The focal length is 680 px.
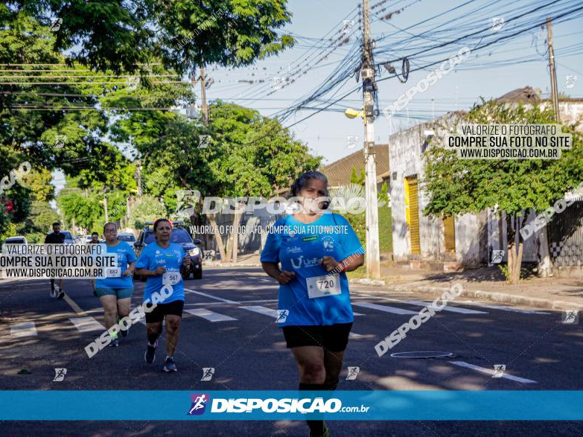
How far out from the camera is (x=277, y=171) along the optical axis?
46178mm

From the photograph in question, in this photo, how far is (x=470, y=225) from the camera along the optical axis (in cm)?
2610

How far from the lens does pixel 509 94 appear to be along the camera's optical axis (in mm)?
30043

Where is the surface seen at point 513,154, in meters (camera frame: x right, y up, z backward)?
(5.81, 1.68, -17.98)

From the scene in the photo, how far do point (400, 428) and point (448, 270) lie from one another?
21.5 m

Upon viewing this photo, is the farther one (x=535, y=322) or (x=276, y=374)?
(x=535, y=322)

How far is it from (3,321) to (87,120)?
37.3 ft

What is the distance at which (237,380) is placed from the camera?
25.1 feet

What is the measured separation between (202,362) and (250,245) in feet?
159

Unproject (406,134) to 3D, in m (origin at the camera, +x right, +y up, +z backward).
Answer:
(5.24, 3.82, -31.11)

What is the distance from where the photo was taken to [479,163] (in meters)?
18.4

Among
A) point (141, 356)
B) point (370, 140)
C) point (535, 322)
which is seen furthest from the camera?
point (370, 140)

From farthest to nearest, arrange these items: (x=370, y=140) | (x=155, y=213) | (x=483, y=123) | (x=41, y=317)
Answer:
(x=155, y=213) → (x=370, y=140) → (x=483, y=123) → (x=41, y=317)

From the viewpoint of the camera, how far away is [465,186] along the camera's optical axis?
744 inches

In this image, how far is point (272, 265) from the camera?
5229mm

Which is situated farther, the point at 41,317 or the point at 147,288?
the point at 41,317

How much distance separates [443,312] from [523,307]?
2562 millimetres

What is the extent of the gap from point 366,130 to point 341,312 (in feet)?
60.4

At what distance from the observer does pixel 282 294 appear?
508 centimetres

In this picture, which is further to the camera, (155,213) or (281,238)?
(155,213)

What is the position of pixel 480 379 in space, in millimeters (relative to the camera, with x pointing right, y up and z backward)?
(2038, -1734, -7394)

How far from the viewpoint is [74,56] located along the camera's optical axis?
1213 centimetres

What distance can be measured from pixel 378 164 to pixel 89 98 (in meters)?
35.3
